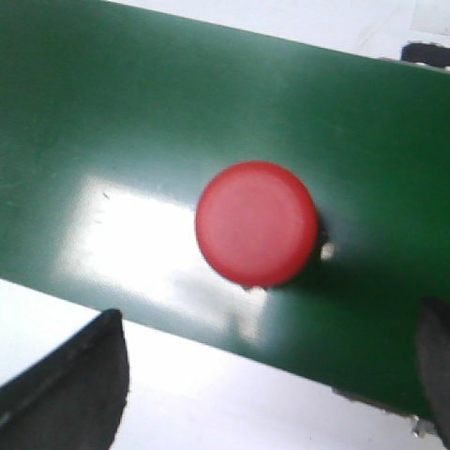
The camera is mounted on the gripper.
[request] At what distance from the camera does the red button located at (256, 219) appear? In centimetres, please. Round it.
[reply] 13 cm
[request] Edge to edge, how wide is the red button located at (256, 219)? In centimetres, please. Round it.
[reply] 3 cm
